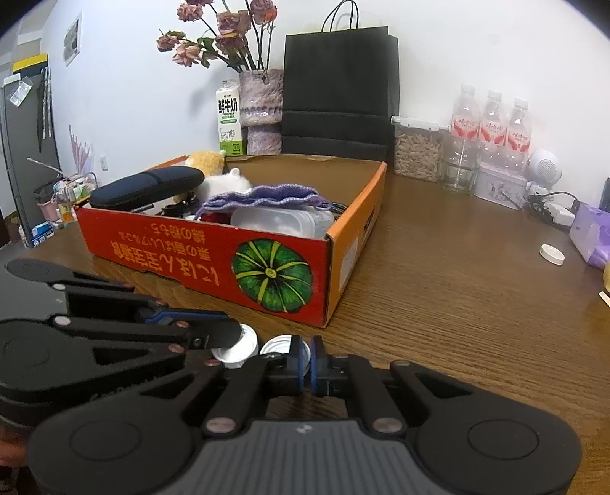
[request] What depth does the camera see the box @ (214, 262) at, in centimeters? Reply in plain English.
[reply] The estimated depth of the box @ (214, 262) from the camera is 19.9 cm.
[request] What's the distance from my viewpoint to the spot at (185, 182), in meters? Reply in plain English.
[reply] The spot at (185, 182) appears at a camera distance of 0.303 m.
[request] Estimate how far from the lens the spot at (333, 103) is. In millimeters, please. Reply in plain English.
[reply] The spot at (333, 103) lies at roughly 528 mm from the camera.
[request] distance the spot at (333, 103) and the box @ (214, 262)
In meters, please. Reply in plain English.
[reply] The 3D distance between the spot at (333, 103) and the box @ (214, 262) comes to 0.502 m.
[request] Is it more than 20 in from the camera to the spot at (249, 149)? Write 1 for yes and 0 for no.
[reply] 1
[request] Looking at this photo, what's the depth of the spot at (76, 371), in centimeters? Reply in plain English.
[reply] The distance from the camera to the spot at (76, 371) is 6.2 cm.
